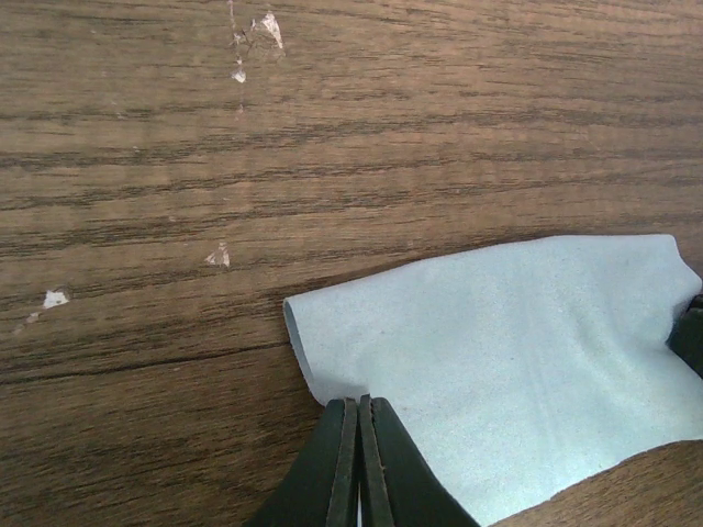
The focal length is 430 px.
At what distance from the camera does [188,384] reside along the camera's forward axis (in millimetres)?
93

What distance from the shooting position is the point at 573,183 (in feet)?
0.460

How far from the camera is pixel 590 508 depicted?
120 mm

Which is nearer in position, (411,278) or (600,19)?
(411,278)

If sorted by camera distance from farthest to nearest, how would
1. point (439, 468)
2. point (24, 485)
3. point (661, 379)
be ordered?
point (661, 379), point (439, 468), point (24, 485)

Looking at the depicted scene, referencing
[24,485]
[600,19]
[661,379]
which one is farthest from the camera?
[600,19]

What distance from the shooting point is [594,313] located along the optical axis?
0.129 m

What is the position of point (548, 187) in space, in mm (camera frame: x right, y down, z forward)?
(61, -25, 136)

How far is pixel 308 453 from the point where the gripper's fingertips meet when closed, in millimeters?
30

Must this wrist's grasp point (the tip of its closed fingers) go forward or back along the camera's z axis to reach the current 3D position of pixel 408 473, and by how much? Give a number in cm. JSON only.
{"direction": "back", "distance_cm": 3.5}

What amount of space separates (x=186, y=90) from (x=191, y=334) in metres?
0.059

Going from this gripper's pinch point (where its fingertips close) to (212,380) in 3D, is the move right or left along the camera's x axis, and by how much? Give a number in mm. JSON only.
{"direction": "left", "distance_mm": 32}

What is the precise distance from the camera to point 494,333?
4.64 inches

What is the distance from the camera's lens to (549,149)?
0.139 metres

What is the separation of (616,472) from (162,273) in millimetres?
137

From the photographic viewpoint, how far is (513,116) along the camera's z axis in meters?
0.137

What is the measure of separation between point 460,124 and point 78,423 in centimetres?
12.3

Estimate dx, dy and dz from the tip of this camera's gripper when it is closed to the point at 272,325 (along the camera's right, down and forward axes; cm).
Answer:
(-2.0, -2.1, 0.6)

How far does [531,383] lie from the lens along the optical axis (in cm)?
11.9

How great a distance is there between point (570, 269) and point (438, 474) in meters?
0.071

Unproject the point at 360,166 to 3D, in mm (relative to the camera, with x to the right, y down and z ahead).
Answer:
(1, -27, 116)

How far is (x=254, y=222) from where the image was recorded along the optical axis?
104 millimetres

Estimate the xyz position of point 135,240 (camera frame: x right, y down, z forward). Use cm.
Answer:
(-4.9, -0.6, 9.4)

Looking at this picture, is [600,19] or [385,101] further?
[600,19]

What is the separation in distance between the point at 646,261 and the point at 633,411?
49 mm

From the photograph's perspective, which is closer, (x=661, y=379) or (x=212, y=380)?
(x=212, y=380)

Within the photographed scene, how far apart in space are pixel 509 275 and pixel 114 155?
0.105 metres
